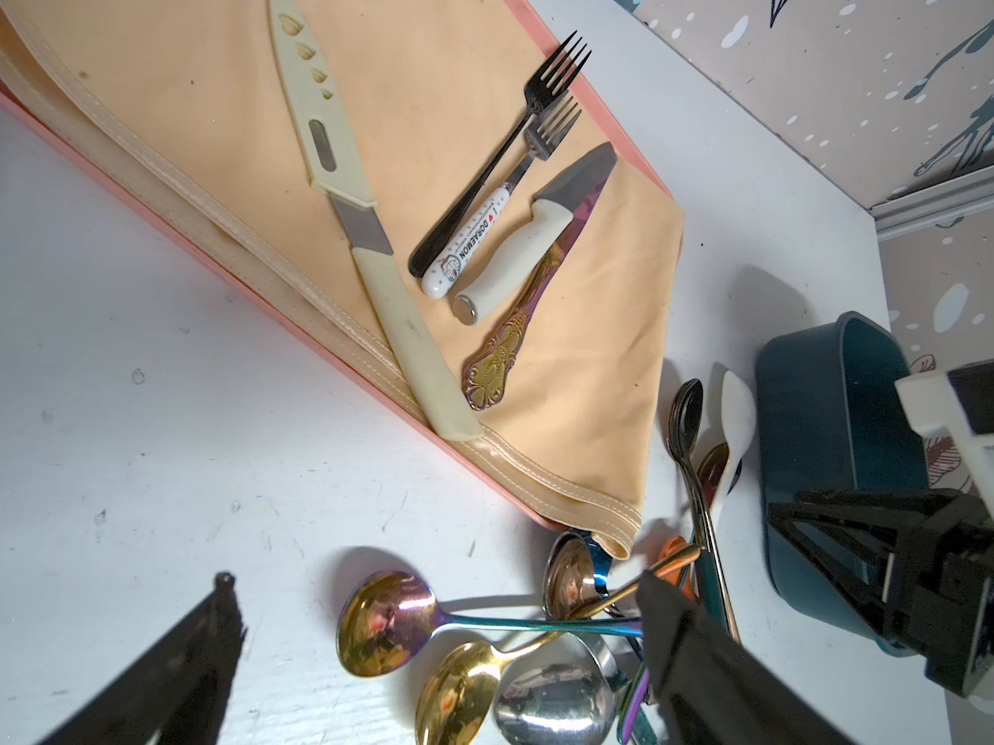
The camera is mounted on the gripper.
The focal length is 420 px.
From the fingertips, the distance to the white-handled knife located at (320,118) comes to 20.2 centimetres.
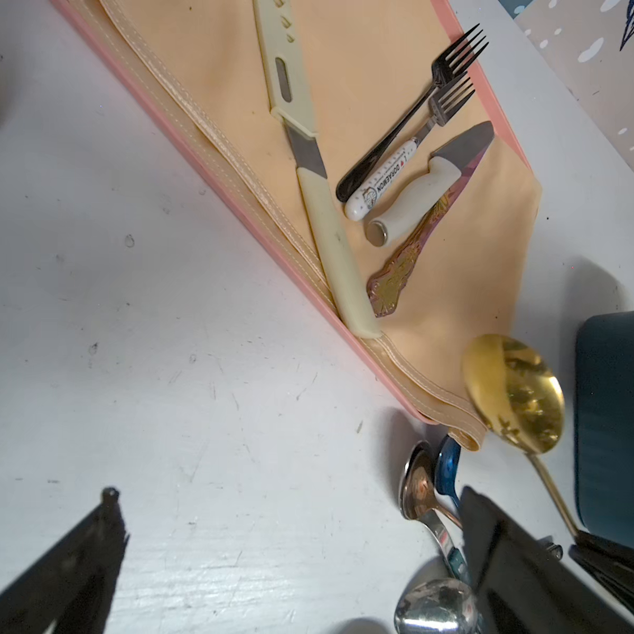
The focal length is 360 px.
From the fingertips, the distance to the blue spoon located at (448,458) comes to 18.7 centimetres.
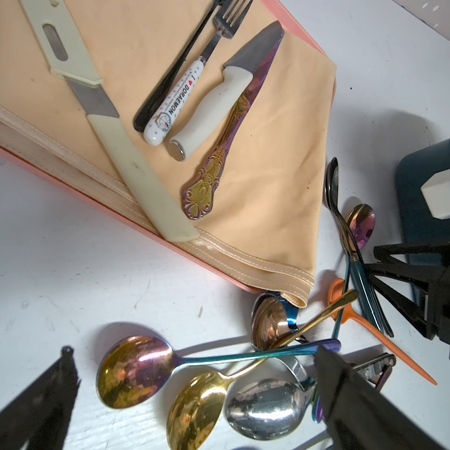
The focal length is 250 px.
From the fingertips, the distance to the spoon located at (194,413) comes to 10.4 centimetres.
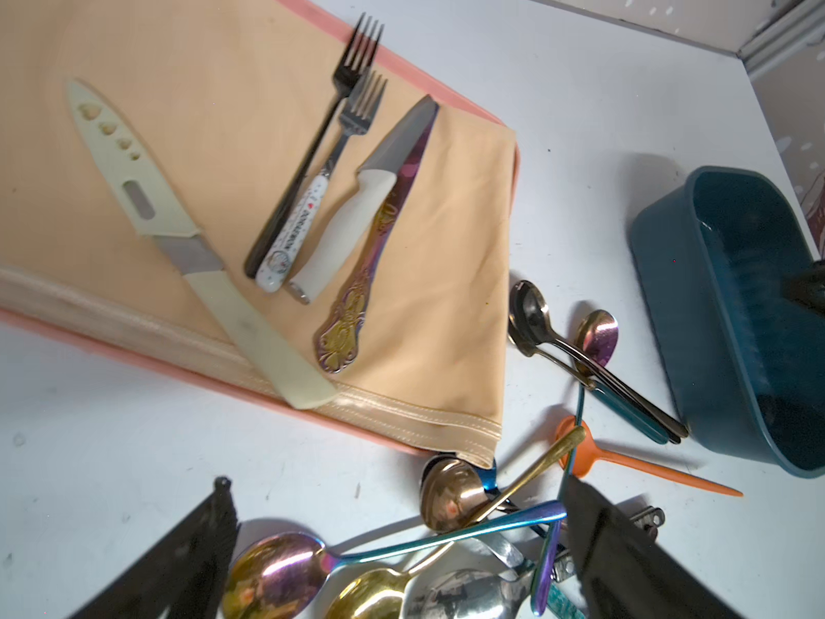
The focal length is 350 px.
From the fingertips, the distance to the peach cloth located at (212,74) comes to 27.2 centimetres.
